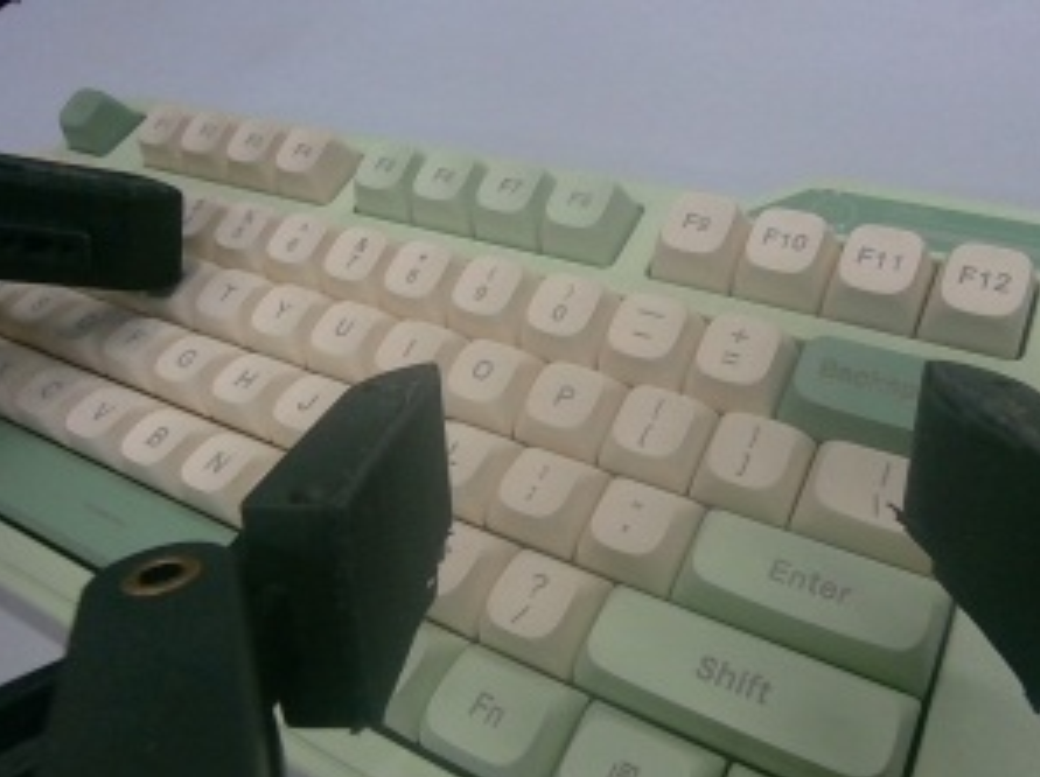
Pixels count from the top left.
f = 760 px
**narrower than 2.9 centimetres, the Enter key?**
Yes

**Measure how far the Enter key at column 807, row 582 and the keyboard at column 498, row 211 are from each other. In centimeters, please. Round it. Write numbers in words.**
Eleven centimetres

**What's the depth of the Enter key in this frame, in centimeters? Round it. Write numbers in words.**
Twelve centimetres

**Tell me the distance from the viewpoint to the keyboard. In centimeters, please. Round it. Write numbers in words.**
Seventeen centimetres

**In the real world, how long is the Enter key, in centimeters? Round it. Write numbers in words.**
Four centimetres

